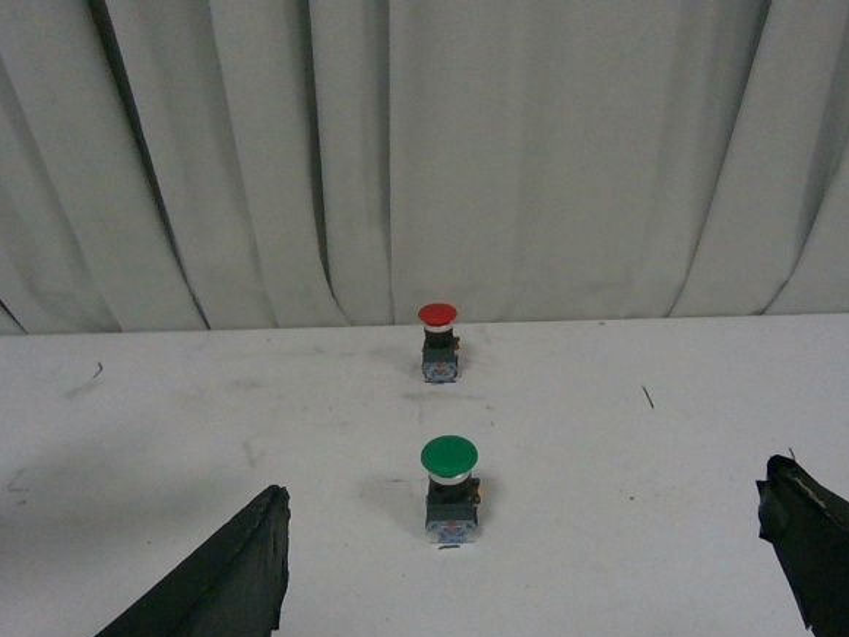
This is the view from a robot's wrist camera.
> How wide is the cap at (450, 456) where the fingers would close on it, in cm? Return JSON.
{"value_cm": 3.7}
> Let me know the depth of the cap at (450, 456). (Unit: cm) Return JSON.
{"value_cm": 38.8}
